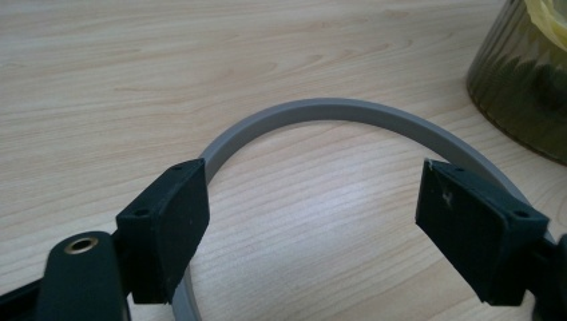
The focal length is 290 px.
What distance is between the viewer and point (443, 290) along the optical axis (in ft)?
0.496

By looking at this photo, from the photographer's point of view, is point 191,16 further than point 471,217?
Yes

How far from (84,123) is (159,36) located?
132 mm

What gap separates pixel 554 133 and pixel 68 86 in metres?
0.376

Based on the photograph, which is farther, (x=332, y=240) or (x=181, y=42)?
(x=181, y=42)

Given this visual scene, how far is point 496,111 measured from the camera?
0.238 m

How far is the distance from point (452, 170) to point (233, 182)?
0.130 metres

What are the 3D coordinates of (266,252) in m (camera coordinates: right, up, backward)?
(-0.009, -0.050, -0.158)

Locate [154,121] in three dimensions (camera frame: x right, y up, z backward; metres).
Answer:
(-0.096, 0.030, -0.216)

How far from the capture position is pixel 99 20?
30.4cm

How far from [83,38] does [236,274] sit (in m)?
0.280

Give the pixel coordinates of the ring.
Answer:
(333, 114)

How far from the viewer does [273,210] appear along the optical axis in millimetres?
175

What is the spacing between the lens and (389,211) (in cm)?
18.0

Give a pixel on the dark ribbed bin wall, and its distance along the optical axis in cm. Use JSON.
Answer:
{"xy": [520, 86], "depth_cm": 21.9}

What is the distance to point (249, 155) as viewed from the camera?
20.1 centimetres

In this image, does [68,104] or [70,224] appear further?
[68,104]

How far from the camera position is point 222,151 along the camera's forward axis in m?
0.188

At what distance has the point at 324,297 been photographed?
14.5 cm
